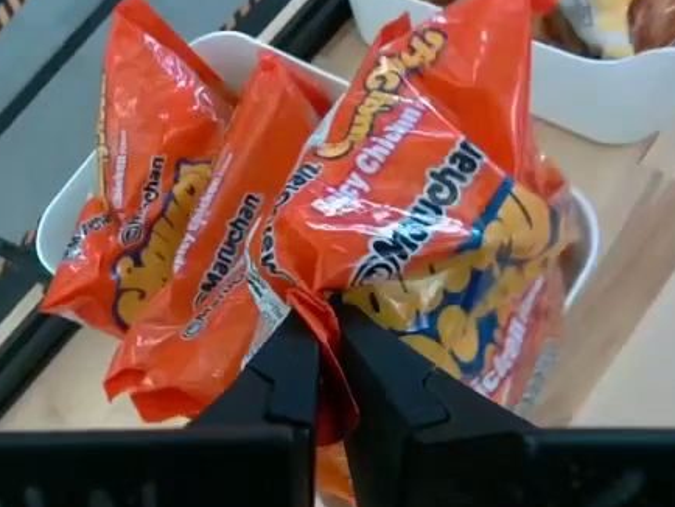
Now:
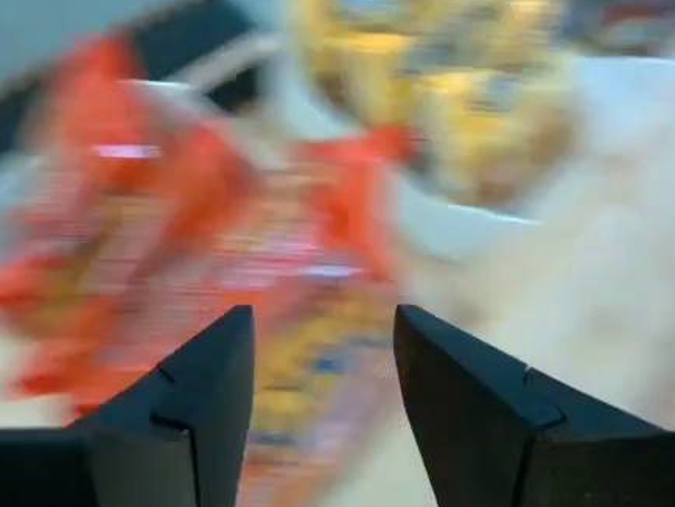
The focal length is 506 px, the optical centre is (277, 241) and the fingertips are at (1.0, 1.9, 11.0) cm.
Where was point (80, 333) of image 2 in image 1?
[163, 317]
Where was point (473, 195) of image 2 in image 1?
[629, 42]
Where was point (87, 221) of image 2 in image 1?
[145, 204]
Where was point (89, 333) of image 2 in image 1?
[174, 315]
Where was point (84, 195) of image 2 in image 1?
[142, 177]
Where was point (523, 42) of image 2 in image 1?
out of view
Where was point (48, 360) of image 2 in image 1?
[130, 353]
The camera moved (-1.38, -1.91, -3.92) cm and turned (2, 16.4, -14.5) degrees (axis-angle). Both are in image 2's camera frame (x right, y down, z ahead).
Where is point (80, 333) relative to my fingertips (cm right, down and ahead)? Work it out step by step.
In image 1: (163, 317)
Lens distortion: small
Corrected for the turn = (163, 317) rotated by (-2, -16.4, 14.5) degrees = (-25, 291)
Shift in x = -25 - 80 = -105 px
Pixels from centre = -25 - 277 = -302 px
Depth = (focal length * move right - pixels from centre * move ahead) / shift = (506 * (-1.38) - (-302) * (-3.92)) / (-105) = (-698.28 - 1183.84) / (-105) = -1882.12 / (-105) = 17.9 cm
Right of the camera = (x - centre x) * depth / focal length = (80 - 277) * 17.9 / 506 = -7.0 cm
Down from the camera = (y - centre y) * depth / focal length = (333 - 241) * 17.9 / 506 = 3.3 cm
Offset = (right, down, depth) - fingertips = (-7.0, 3.3, 17.9) - (1.0, 1.9, 11.0) = (-8.0, 1.4, 6.9) cm
Would closing now pinch that exact spot? no
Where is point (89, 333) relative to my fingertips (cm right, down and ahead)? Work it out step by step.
In image 1: (174, 315)
Lens distortion: small
Corrected for the turn = (174, 315) rotated by (-2, -16.4, 14.5) degrees = (-11, 291)
Shift in x = -11 - 89 = -100 px
Pixels from centre = -11 - 277 = -288 px
Depth = (focal length * move right - pixels from centre * move ahead) / shift = (506 * (-1.38) - (-288) * (-3.92)) / (-100) = (-698.28 - 1128.96) / (-100) = -1827.24 / (-100) = 18.3 cm
Right of the camera = (x - centre x) * depth / focal length = (89 - 277) * 18.3 / 506 = -6.8 cm
Down from the camera = (y - centre y) * depth / focal length = (333 - 241) * 18.3 / 506 = 3.3 cm
Offset = (right, down, depth) - fingertips = (-6.8, 3.3, 18.3) - (1.0, 1.9, 11.0) = (-7.8, 1.4, 7.3) cm
Would closing now pinch that exact spot? no
